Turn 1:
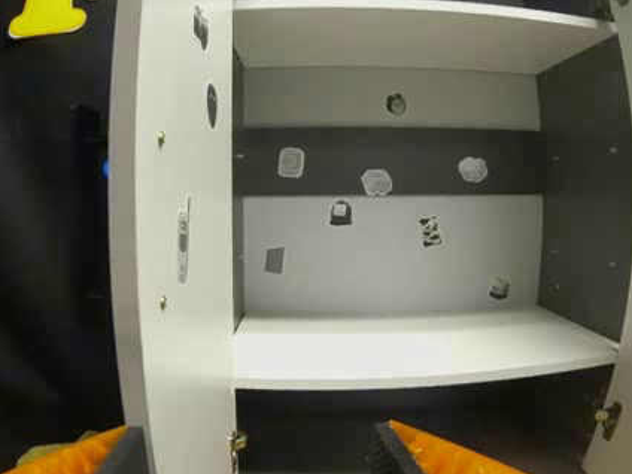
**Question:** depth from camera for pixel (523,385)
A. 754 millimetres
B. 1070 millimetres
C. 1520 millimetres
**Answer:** A. 754 millimetres

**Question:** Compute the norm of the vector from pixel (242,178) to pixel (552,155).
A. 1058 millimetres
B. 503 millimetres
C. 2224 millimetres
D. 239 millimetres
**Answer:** B. 503 millimetres

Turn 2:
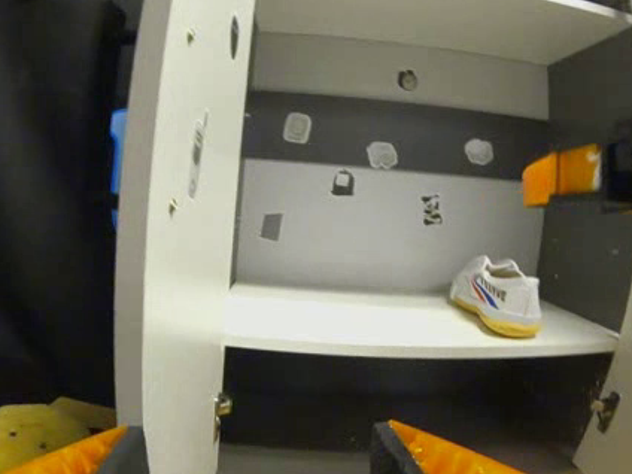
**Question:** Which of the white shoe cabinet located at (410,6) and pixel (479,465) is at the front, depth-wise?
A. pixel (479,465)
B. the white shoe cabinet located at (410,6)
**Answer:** A. pixel (479,465)

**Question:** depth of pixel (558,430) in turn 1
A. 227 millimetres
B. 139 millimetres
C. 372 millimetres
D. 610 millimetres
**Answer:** D. 610 millimetres

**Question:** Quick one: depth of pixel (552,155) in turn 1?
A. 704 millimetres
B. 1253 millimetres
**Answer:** A. 704 millimetres

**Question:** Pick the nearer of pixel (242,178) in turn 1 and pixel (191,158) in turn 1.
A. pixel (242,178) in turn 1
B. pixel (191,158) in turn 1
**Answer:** B. pixel (191,158) in turn 1

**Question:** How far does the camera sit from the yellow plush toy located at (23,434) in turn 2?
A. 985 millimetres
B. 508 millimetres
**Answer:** B. 508 millimetres

